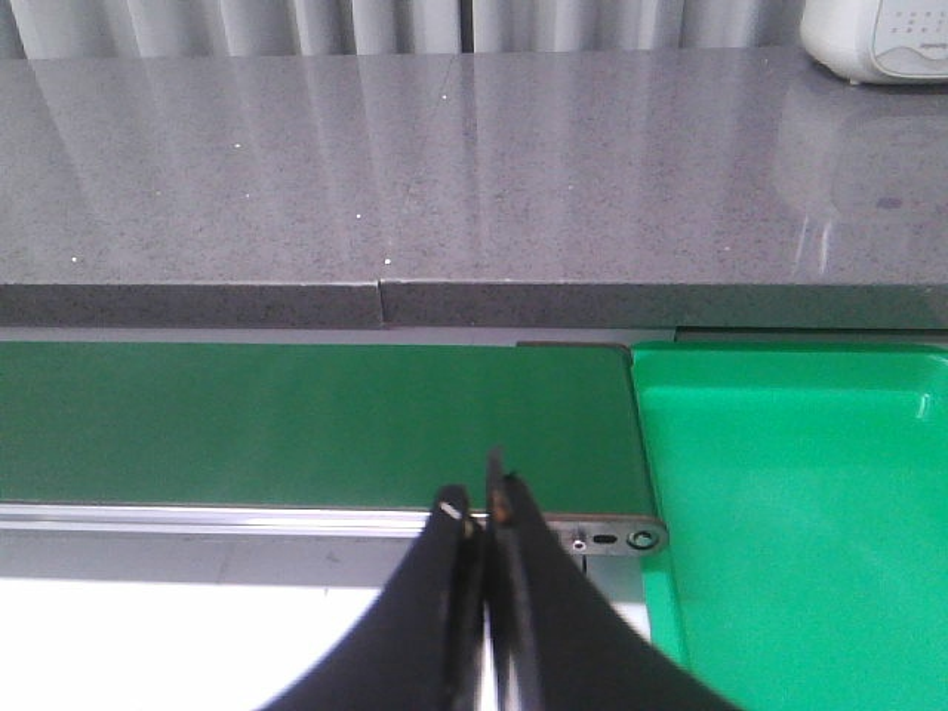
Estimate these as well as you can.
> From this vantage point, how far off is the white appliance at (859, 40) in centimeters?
82.0
